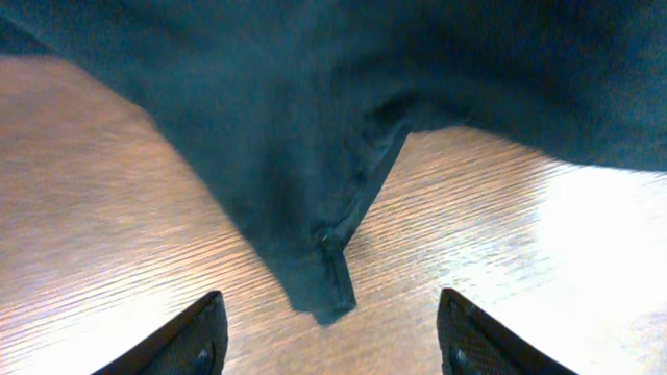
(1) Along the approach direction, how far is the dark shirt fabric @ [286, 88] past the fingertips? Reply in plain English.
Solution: 68 millimeters ahead.
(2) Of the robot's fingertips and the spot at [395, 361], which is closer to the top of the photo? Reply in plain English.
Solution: The robot's fingertips are closer to the top edge than the spot at [395, 361].
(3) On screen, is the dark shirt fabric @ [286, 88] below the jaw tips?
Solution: No.
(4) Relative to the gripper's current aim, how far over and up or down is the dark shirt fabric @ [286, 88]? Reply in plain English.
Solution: That's 19 millimeters left and 49 millimeters up.
